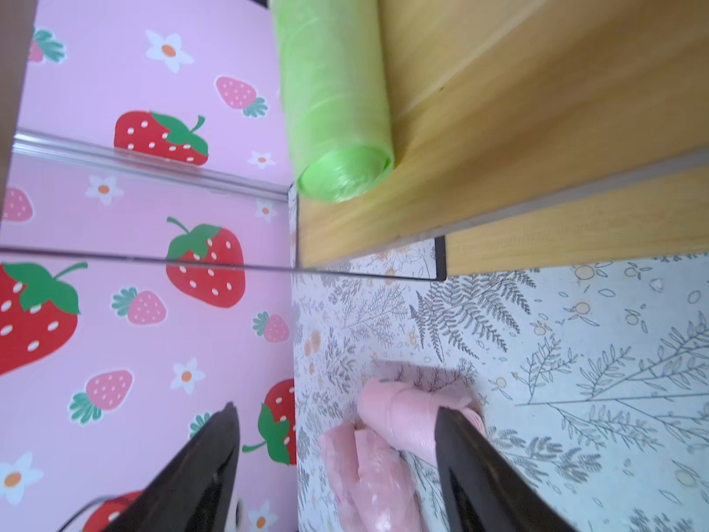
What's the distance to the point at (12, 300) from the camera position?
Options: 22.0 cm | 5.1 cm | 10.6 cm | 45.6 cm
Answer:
45.6 cm
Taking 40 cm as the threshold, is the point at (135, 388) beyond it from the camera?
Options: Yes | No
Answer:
Yes
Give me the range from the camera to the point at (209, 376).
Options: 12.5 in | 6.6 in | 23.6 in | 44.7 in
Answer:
23.6 in
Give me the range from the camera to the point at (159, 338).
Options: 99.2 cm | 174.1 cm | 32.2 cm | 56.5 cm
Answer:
56.5 cm
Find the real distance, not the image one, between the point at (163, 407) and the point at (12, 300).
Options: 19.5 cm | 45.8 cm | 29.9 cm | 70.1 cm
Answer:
29.9 cm
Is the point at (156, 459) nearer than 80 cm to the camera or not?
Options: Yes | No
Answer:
Yes
